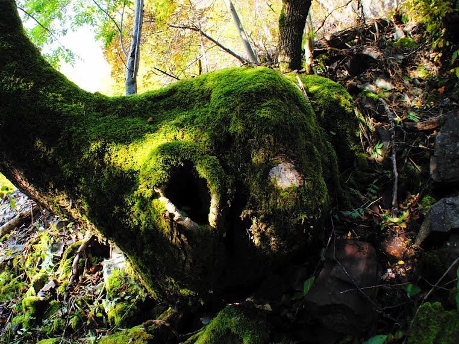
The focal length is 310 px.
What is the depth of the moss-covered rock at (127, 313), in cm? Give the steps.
Opposite edges: (106, 315), (143, 315)
Physical size ≈ 33.9 cm
Size in pixels = 143 - 106 = 37 px
Distance from the camera = focal length * physical size / size in pixels = 310 * 33.9 / 37 = 284.0 cm
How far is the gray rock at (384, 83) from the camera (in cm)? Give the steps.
Opposite edges: (375, 80), (394, 87)
Physical size ≈ 25.2 cm
Size in pixels = sqrt((394 - 375)^2 + (87 - 80)^2) = 20 px
Distance from the camera = focal length * physical size / size in pixels = 310 * 25.2 / 20 = 390.6 cm
